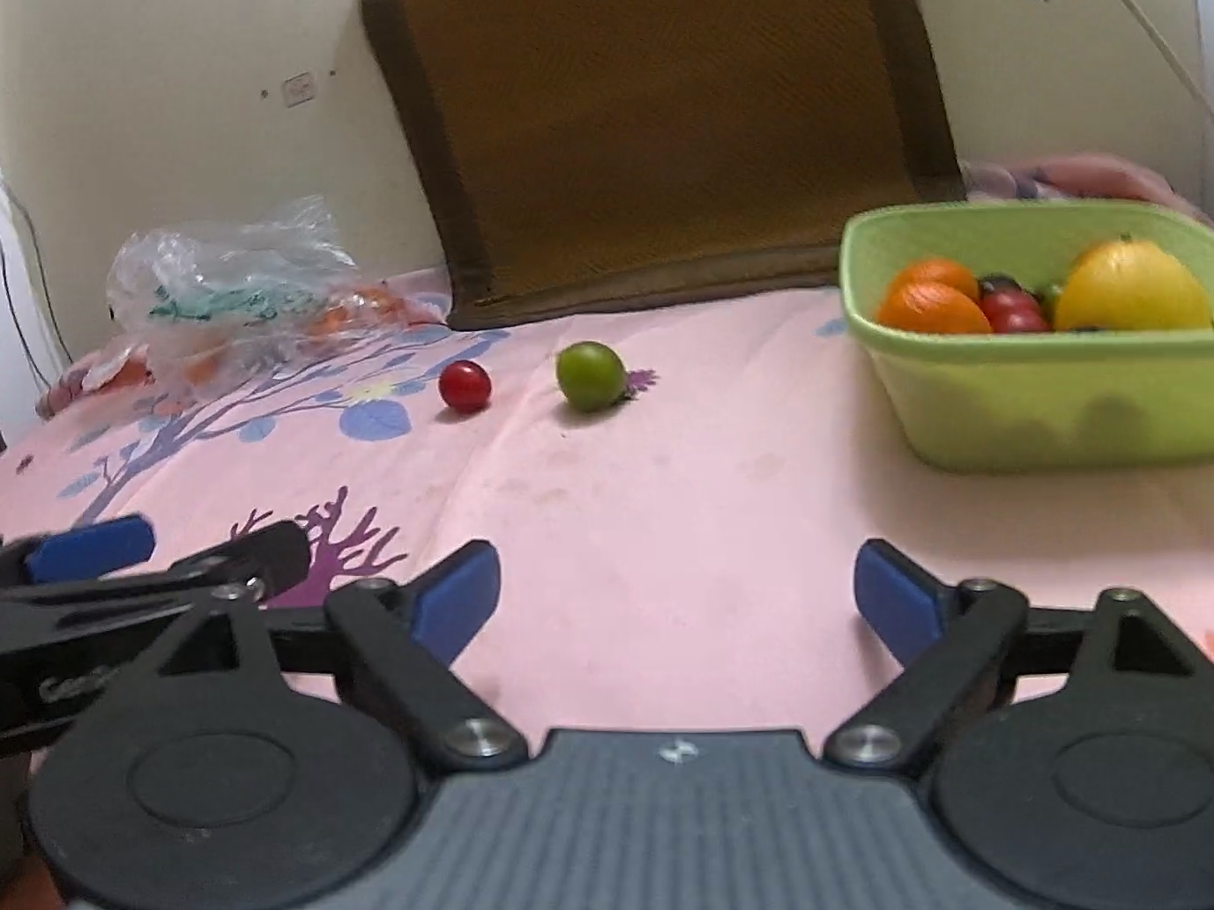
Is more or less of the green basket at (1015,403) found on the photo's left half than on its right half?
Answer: less
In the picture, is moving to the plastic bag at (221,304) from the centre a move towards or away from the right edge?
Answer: away from
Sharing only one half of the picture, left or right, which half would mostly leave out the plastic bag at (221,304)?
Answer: right
